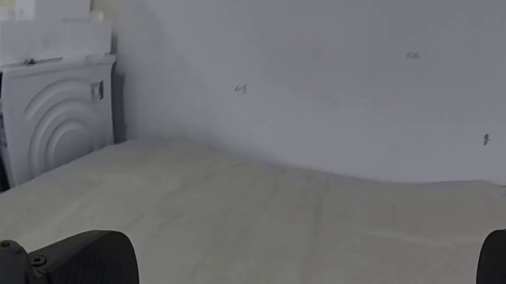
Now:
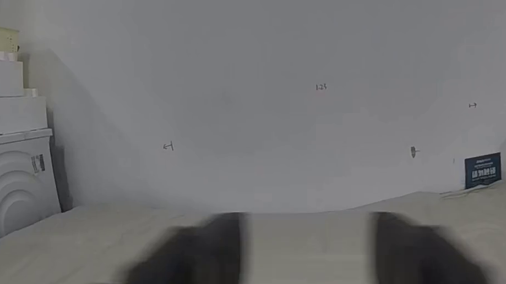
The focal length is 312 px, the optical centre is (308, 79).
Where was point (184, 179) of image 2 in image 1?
[252, 125]
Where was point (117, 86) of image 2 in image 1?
[193, 20]
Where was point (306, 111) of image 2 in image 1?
[393, 78]
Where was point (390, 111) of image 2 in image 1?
[474, 95]
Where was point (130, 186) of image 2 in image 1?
[192, 123]
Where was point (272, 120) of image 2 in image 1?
[356, 81]
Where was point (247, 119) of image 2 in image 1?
[330, 75]
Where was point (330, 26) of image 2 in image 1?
out of view
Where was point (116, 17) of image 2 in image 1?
out of view
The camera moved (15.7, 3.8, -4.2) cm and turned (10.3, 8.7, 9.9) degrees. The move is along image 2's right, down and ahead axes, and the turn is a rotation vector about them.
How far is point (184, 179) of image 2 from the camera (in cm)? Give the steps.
Same point in image 1: (252, 125)
Lens distortion: too large to triangulate
Depth: about 117.4 cm
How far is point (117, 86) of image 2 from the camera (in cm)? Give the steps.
Same point in image 1: (193, 20)
Lens distortion: too large to triangulate
Depth: about 120.6 cm
